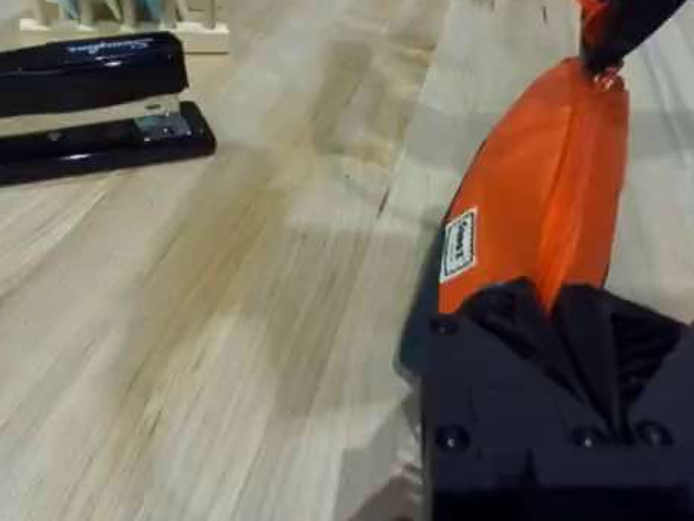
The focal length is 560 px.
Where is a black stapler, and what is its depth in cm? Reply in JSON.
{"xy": [65, 108], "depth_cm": 27.0}
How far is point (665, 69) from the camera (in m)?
0.597
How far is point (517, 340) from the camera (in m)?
0.137
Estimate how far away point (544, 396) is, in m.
0.115
